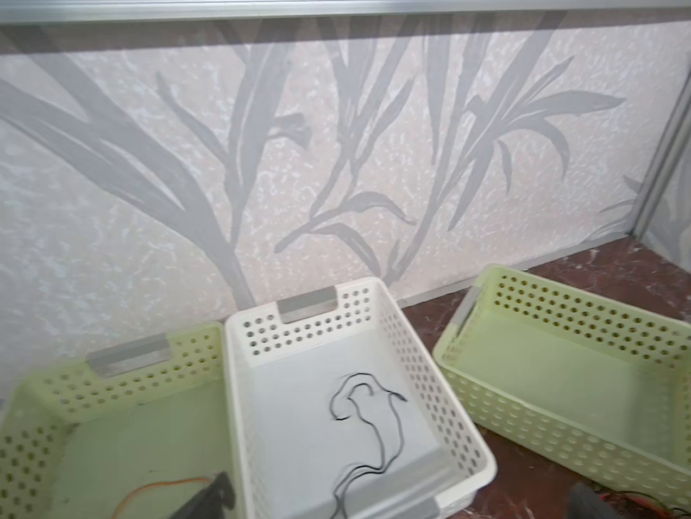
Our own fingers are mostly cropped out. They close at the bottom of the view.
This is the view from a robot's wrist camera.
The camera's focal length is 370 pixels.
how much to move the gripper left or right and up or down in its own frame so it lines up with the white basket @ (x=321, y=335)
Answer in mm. 99 to the left, 193 down
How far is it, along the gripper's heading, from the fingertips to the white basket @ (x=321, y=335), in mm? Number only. 390
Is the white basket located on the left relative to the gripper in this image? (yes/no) yes
